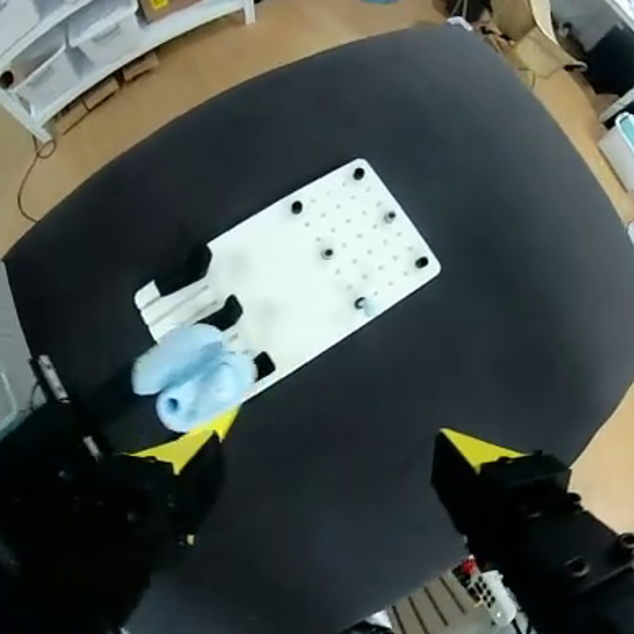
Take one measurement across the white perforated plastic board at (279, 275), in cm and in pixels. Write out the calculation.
Actual size ≈ 15.6 cm
Endpoints: (245, 221), (326, 348)
Size in pixels = √((326 − 245)² + (348 − 221)²) = 151 px
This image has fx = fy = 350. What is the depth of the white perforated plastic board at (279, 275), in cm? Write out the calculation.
Distance = focal length × actual size ÷ size in pixels = 350 × 15.6 ÷ 151 = 36.2 cm
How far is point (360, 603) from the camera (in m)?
0.317
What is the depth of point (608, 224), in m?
0.414
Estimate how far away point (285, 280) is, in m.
0.343
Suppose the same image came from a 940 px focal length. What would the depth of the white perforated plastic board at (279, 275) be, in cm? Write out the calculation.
Distance = focal length × actual size ÷ size in pixels = 940 × 15.6 ÷ 151 = 97.1 cm
